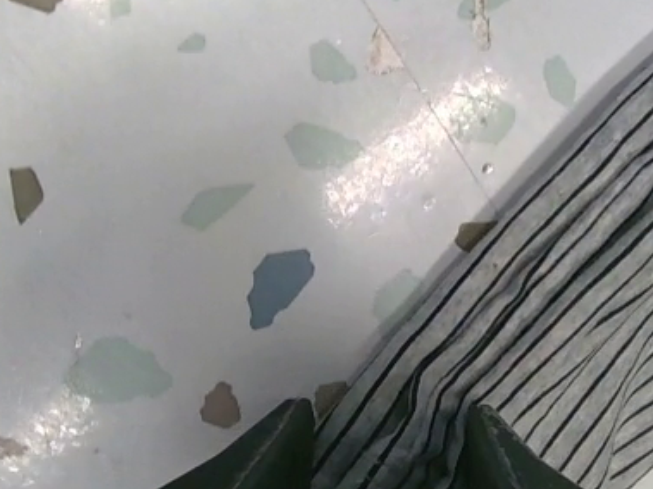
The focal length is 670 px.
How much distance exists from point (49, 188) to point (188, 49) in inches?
1.42

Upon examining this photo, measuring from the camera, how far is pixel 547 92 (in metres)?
0.147

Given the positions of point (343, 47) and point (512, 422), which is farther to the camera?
point (512, 422)

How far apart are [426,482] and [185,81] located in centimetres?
10.7

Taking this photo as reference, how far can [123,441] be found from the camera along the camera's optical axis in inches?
5.77

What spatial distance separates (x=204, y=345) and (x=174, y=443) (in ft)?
0.078

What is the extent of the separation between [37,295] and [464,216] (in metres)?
0.088

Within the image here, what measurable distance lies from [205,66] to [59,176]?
0.033 m

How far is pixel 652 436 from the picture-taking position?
7.04 inches

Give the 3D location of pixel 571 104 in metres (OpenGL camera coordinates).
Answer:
(0.055, 0.032, -0.149)

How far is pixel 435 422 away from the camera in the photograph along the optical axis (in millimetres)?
160

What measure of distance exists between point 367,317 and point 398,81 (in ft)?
0.169

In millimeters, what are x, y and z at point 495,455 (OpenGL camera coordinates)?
(27, -34, -103)

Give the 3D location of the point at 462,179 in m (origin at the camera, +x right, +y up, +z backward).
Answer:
(0.030, 0.014, -0.148)

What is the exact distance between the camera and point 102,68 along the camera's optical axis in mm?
129

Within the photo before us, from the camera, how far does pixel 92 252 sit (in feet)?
0.447

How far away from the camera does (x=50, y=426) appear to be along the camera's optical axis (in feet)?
0.468

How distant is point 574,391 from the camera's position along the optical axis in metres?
0.166

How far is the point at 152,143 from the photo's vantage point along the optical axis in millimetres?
134

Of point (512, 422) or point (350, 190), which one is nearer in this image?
point (350, 190)
